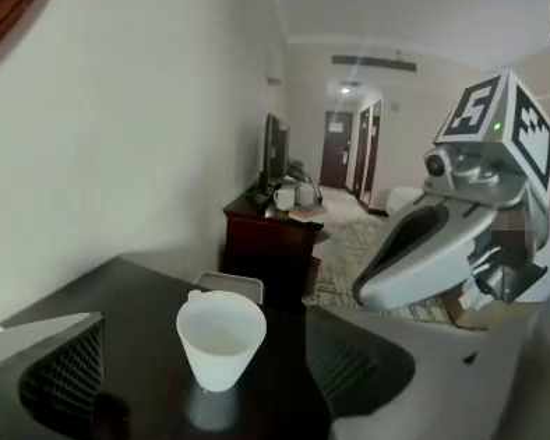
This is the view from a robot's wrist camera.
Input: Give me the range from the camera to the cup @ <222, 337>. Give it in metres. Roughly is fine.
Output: 0.2
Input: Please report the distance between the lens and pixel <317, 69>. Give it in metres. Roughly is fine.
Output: 3.2
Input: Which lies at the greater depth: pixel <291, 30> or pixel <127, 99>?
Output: pixel <291, 30>
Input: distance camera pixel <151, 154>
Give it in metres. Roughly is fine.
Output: 0.5
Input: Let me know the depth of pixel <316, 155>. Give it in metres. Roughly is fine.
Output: 3.9
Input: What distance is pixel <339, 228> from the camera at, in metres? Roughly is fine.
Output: 3.1
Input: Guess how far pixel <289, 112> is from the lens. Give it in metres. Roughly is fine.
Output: 3.5
